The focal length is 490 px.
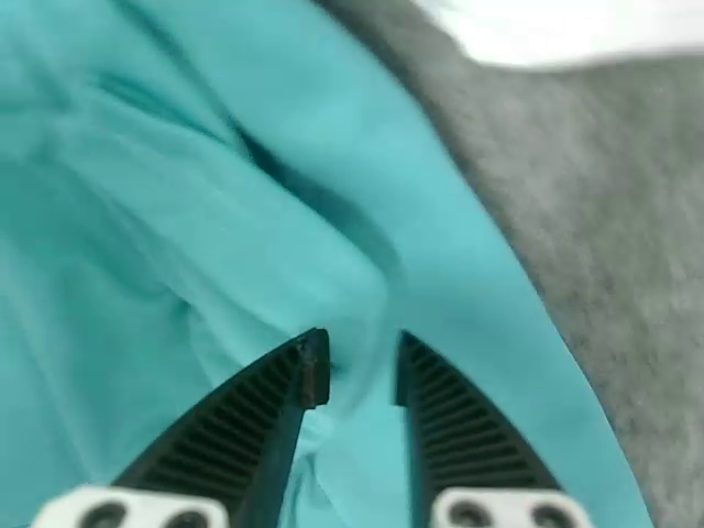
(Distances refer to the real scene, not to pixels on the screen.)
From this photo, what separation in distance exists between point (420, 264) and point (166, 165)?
0.240 ft

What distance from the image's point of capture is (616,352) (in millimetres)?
164

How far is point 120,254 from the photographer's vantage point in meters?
0.14

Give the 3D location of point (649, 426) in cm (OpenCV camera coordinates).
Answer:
(10.1, 5.7, 17.5)

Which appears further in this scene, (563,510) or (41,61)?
(41,61)

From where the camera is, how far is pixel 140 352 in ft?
0.50

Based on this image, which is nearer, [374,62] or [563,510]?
[563,510]

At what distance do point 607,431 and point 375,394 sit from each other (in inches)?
3.04

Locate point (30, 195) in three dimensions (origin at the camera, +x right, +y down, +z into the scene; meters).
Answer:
(-0.091, -0.019, 0.136)

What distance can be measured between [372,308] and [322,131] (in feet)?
0.16

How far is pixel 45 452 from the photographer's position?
0.16 m

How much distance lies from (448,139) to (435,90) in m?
0.01

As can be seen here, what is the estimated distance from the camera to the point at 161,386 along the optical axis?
0.15m

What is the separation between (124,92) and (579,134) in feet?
0.40

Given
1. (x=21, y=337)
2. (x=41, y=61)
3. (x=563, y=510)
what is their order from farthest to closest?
(x=21, y=337), (x=41, y=61), (x=563, y=510)

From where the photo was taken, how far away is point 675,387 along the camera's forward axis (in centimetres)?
17.0

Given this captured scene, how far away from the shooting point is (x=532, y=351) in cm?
15.1

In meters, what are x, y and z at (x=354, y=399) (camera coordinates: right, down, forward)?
(-0.002, 0.039, 0.144)

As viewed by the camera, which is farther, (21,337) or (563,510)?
(21,337)

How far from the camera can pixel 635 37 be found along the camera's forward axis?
0.431 feet

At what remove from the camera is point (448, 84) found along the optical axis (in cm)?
13.4

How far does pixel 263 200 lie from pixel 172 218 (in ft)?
0.09

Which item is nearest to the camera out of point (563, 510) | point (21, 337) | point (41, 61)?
point (563, 510)
